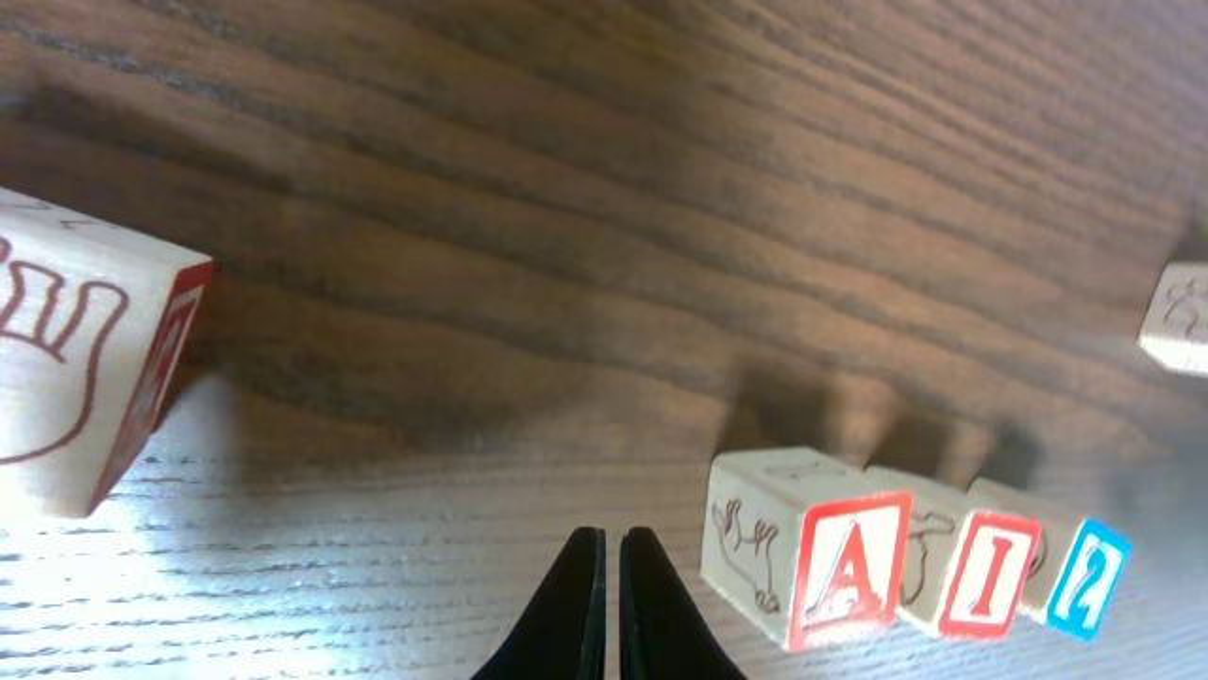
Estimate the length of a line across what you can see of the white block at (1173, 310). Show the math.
Actual size: about 3.8 cm
Opposite edges: (1173, 263), (1173, 371)
Size in the image = 371 - 263 = 108 px
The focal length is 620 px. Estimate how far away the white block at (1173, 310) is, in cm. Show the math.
Depth = focal length * actual size / size in the image = 620 * 3.8 / 108 = 21.8 cm
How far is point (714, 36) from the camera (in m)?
0.123
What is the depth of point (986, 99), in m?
0.160
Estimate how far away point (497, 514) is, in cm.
11.8
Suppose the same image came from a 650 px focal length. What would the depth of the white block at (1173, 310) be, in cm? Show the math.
Depth = focal length * actual size / size in the image = 650 * 3.8 / 108 = 22.9 cm
